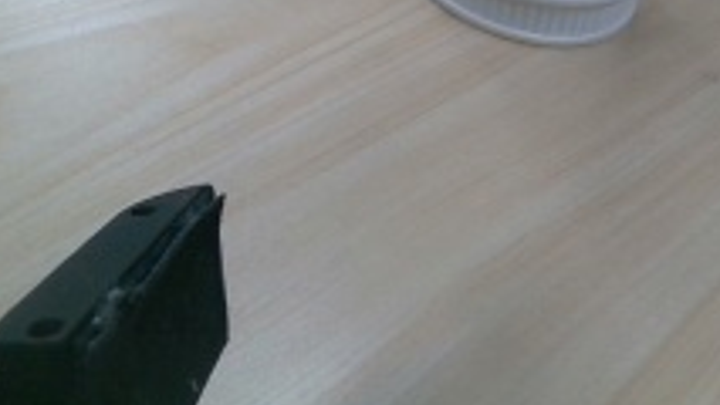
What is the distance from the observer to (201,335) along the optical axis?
9.0 cm

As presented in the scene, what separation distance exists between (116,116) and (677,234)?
0.462ft

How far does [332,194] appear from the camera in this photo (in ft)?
0.573

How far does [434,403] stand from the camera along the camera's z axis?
145mm

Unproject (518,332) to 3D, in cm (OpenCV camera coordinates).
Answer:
(3.4, 2.8, 15.7)

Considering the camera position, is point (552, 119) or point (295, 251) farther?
point (552, 119)

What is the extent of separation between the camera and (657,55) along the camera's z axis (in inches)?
8.73

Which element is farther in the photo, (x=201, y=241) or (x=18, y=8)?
(x=18, y=8)

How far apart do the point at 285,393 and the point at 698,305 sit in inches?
3.78

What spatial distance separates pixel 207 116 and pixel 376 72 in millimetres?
48

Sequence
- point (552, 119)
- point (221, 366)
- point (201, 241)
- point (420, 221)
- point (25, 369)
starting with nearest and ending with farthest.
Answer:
point (25, 369) → point (201, 241) → point (221, 366) → point (420, 221) → point (552, 119)

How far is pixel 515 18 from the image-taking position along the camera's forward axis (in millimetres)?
210

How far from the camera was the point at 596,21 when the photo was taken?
21.3 cm

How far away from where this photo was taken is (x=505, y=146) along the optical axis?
19.0 cm

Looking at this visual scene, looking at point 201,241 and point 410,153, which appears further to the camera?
point 410,153

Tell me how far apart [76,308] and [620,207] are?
5.73 inches

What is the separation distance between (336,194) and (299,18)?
0.064 meters

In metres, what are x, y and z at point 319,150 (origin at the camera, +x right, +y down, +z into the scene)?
(-0.009, -0.013, 0.182)

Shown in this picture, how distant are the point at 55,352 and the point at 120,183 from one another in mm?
110

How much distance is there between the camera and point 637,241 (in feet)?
0.574

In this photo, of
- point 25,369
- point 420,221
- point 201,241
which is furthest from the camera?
point 420,221

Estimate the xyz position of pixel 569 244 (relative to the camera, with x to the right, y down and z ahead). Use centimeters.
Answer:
(5.0, 1.0, 17.2)

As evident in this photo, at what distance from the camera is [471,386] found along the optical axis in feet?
0.486
